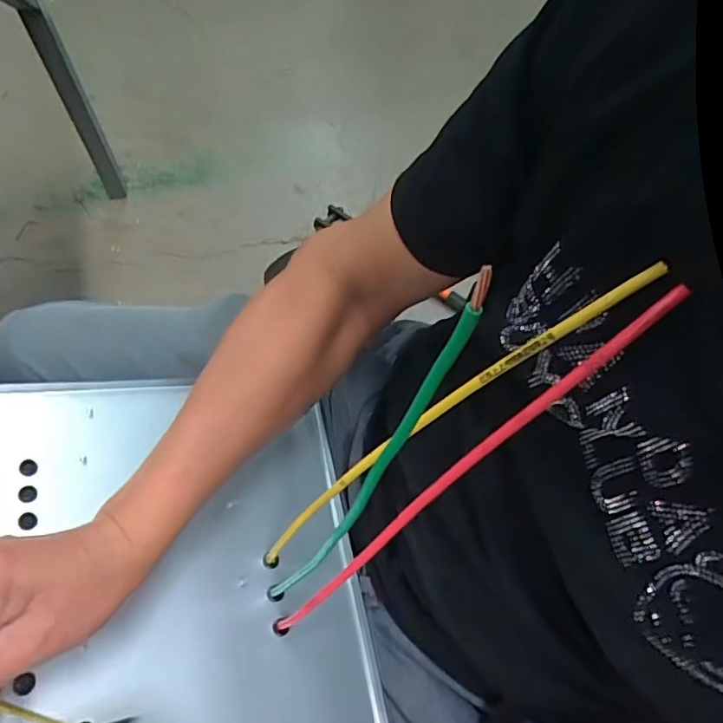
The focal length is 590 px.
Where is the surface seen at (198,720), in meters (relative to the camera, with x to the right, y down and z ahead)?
(-0.112, 0.246, 0.405)

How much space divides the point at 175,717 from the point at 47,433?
0.747 feet

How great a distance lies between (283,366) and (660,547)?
0.248 m

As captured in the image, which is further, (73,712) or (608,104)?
(73,712)

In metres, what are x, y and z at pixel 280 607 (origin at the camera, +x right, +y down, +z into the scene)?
(-0.063, 0.191, 0.460)

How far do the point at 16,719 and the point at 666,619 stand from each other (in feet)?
1.246

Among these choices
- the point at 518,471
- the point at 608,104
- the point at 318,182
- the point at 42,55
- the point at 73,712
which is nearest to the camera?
the point at 608,104

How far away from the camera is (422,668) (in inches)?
17.93

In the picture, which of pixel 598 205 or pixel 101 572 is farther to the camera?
pixel 101 572

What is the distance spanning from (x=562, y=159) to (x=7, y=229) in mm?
1374

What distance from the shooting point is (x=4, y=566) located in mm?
309

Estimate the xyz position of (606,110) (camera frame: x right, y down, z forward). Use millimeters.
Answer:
(114, -117, 276)

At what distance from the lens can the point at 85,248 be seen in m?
1.290

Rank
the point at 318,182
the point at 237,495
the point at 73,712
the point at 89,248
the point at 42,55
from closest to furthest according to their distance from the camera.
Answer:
1. the point at 73,712
2. the point at 237,495
3. the point at 42,55
4. the point at 89,248
5. the point at 318,182

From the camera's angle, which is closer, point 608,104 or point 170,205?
point 608,104

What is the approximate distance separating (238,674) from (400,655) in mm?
124

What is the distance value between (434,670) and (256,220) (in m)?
1.159

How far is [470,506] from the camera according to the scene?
1.175 ft

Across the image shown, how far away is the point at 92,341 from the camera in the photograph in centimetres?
57.1

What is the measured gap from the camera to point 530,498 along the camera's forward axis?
0.331 meters

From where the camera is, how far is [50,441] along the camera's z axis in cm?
46.1

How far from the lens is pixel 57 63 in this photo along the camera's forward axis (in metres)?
1.022

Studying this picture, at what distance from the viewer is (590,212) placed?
0.284m
